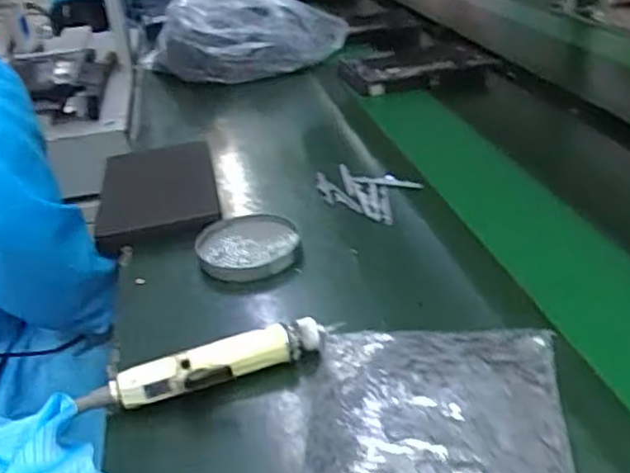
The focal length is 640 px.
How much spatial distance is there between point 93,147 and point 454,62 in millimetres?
717

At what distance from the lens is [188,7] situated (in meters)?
1.250

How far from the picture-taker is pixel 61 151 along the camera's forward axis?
1.237m

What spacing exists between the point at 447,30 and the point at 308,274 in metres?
1.026

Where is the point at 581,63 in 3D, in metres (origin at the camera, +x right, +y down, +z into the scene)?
(0.567, -0.369, 1.376)

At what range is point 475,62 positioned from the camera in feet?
3.968

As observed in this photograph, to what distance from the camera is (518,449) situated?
0.427 metres

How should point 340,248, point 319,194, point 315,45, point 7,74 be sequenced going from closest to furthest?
point 7,74 < point 340,248 < point 319,194 < point 315,45

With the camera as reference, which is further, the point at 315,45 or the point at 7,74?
the point at 315,45

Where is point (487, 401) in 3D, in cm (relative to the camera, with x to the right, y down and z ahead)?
(12.4, 11.9, 46.7)

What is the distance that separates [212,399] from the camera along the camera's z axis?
1.831ft

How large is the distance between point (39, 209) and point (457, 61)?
0.859 m

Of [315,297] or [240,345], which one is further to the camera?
[315,297]

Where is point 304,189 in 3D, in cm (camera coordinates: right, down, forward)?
(-1.4, -6.2, 85.1)

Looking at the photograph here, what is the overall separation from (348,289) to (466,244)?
13.9cm

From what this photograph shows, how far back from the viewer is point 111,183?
3.241 feet

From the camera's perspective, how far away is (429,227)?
74.0 centimetres

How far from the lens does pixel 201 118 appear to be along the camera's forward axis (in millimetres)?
1231

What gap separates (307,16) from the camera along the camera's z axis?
1.256 m

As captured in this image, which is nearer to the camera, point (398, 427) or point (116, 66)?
point (398, 427)

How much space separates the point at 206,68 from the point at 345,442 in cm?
97.3

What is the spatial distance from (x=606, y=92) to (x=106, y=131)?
1020 millimetres

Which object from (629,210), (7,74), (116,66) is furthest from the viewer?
(116,66)
